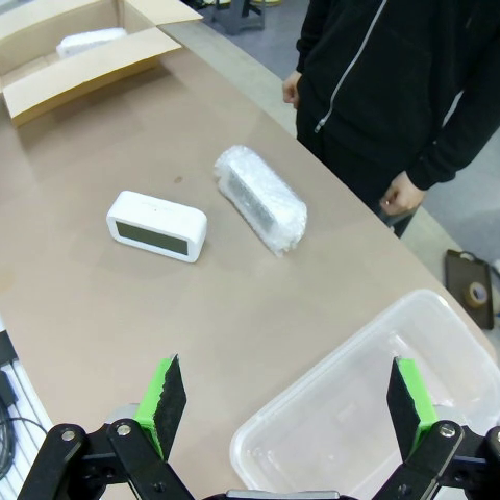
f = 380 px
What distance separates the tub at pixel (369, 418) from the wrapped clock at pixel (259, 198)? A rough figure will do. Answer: Approximately 34 cm
